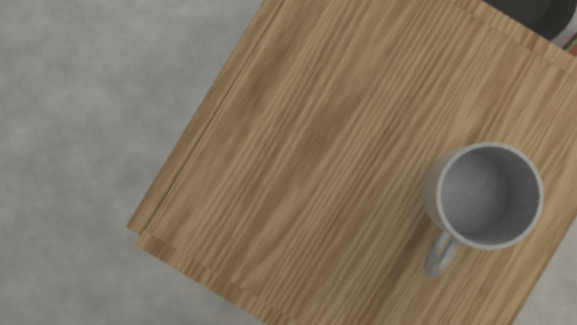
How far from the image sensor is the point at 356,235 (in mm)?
550

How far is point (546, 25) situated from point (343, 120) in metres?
0.723

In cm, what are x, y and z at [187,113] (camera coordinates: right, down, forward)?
(-17.5, -8.6, 118.7)

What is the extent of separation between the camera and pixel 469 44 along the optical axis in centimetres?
54.5

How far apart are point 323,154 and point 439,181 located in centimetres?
13.3

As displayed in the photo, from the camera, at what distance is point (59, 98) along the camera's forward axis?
3.973ft

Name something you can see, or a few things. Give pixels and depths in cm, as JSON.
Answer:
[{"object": "mug", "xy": [479, 200], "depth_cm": 53.7}]

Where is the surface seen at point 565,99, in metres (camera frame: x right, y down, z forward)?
(0.234, -0.054, 0.535)

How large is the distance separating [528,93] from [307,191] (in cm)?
20.5

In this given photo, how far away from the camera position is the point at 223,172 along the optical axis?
0.563 m

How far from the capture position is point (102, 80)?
120.4cm

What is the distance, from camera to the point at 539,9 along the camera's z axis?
1124 millimetres

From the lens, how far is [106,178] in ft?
3.934

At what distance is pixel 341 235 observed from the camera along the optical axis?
552mm

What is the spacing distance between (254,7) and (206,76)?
148 millimetres
